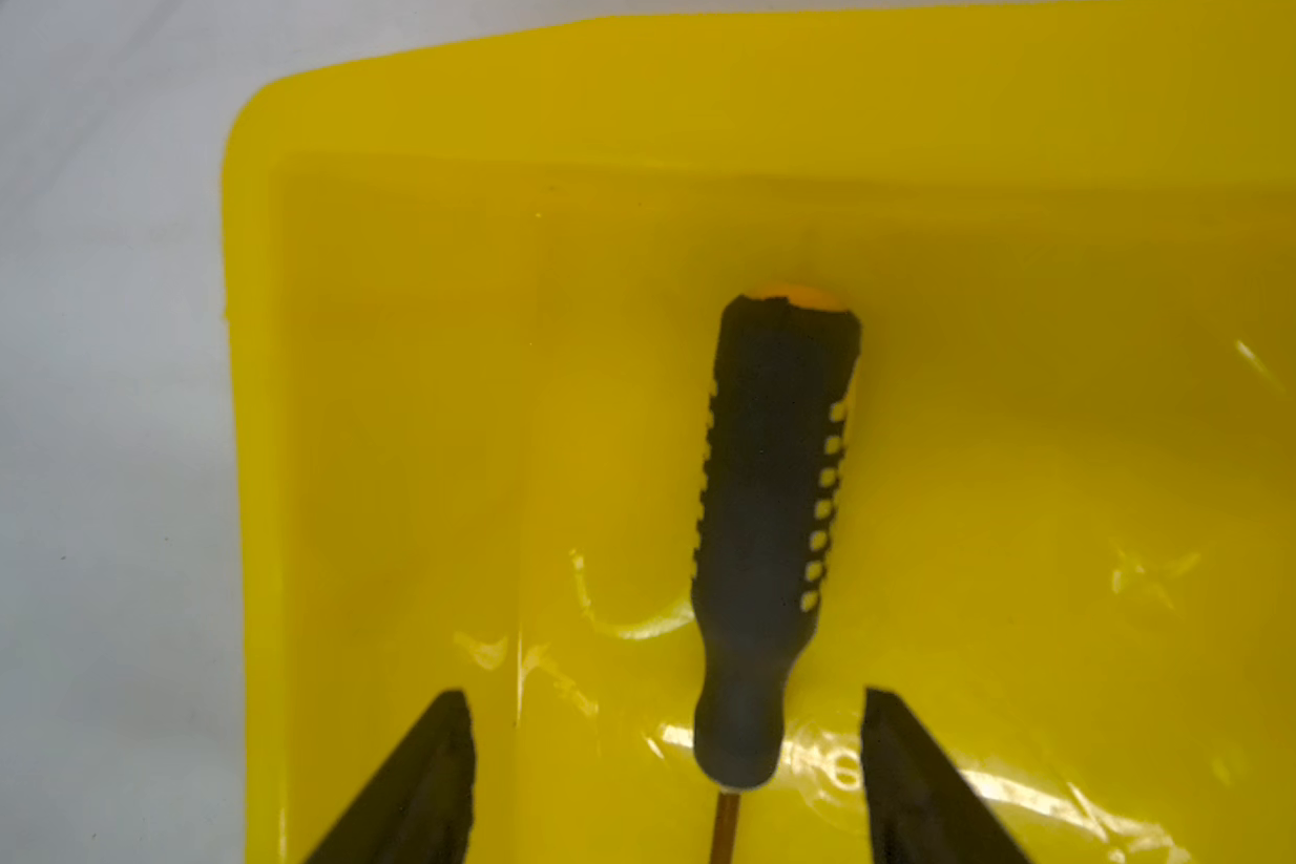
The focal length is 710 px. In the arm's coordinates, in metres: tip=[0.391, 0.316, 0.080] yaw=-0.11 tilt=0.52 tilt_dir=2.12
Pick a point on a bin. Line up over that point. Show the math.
Bin: at (1099, 67)
Spot straight below the gripper: (732, 660)
Gap right in the picture ≈ 0.045 m
Gap up in the picture ≈ 0.076 m
Picture right, in the arm's axes = (cos(yaw), sin(yaw)) = (cos(-0.11), sin(-0.11)) = (0.994, -0.110)
Picture up, in the arm's axes = (-sin(yaw), cos(yaw)) = (0.110, 0.994)
Move = gap right × picture right + gap up × picture up = 0.045 × (0.994, -0.110) + 0.076 × (0.110, 0.994) = (0.053, 0.071) m
New position = tip + move = (0.391, 0.316) + (0.053, 0.071) = (0.444, 0.387) m
Length of the move = √(0.053² + 0.071²) = 0.089 m
Lined up already (within 0.02 m)? 0.089 ≥ 0.02, so no
